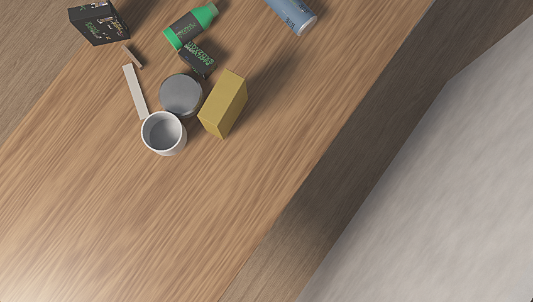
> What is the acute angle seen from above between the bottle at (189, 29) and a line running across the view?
~38 deg
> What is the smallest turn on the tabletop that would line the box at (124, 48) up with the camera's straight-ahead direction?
~41 deg
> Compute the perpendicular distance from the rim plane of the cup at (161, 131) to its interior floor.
~2.4 inches
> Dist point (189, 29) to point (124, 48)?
~5.4 inches
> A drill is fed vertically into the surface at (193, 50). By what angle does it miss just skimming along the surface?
~90 deg
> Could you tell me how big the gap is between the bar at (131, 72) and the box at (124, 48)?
~0.2 inches
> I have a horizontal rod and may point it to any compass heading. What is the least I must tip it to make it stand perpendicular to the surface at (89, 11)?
~90 deg
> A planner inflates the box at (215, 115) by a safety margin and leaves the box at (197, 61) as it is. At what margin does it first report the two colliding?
~2.0 inches
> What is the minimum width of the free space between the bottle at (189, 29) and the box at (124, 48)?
~2.8 inches
